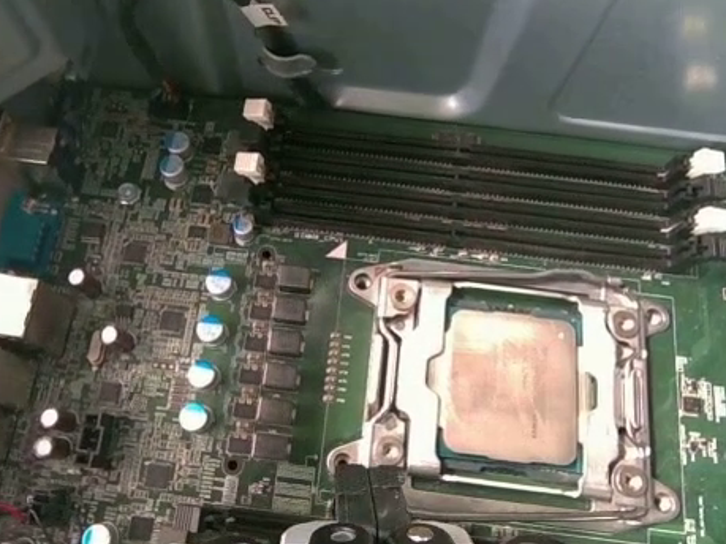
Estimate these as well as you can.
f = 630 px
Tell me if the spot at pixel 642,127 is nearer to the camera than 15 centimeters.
Nope.
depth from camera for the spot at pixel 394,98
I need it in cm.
22.0 centimeters.
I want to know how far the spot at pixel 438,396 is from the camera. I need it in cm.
18.7 centimeters.
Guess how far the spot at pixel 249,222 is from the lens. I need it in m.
0.198 meters.
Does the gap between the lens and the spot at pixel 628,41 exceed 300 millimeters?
Nope.
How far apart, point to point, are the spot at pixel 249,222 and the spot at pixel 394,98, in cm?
6.9 centimeters.
